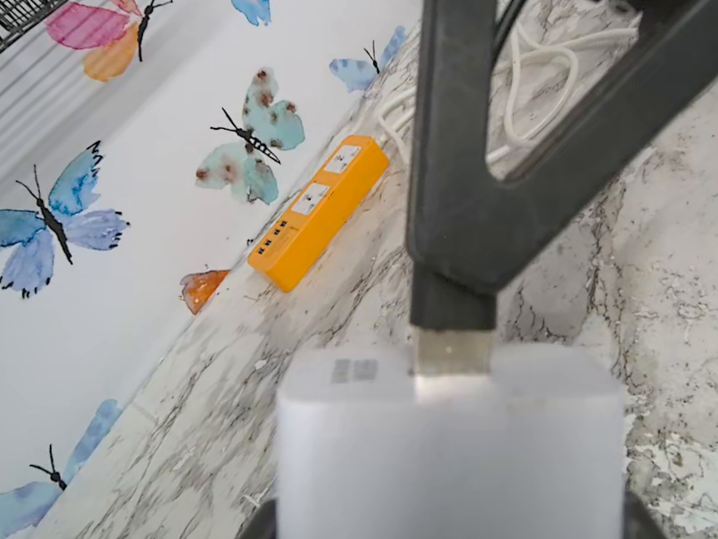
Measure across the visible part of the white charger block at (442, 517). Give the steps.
Real span: about 4.4 cm
Edges: (277, 517), (622, 517)
Span in pixels = 622 - 277 = 345 px
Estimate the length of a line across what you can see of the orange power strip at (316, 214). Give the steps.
Real span: about 15.5 cm
Edges: (267, 276), (375, 142)
Span in pixels = sqrt((375 - 267)^2 + (276 - 142)^2) = 172 px
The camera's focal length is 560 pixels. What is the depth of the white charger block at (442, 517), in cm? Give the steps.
Distance = focal length * real span / span in pixels = 560 * 4.4 / 345 = 7.1 cm
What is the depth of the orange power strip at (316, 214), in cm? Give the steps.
Distance = focal length * real span / span in pixels = 560 * 15.5 / 172 = 50.5 cm
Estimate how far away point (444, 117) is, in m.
0.068
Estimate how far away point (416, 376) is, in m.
0.075
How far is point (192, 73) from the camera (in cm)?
59.1
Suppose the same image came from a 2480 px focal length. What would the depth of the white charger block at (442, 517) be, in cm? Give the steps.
Distance = focal length * real span / span in pixels = 2480 * 4.4 / 345 = 31.6 cm
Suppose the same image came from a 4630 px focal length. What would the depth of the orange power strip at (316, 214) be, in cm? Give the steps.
Distance = focal length * real span / span in pixels = 4630 * 15.5 / 172 = 417.2 cm
